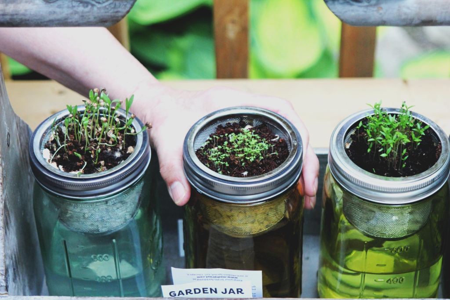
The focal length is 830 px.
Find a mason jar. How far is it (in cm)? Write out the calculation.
Pixel: (98, 222)
Edges: (59, 113), (124, 295)
Size in the image = √((124 - 59)² + (295 - 113)²) = 193 px
Physical size ≈ 14.9 cm
Depth = focal length × physical size / size in the image = 830 × 14.9 / 193 = 64.1 cm
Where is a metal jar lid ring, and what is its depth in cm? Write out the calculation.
Pixel: (87, 181)
Edges: (30, 162), (146, 167)
Size in the image = √((146 - 30)² + (167 - 162)²) = 116 px
Physical size ≈ 8.5 cm
Depth = focal length × physical size / size in the image = 830 × 8.5 / 116 = 60.8 cm
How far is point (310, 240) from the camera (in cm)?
75.6
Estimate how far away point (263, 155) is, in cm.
61.5
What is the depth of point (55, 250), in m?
0.645
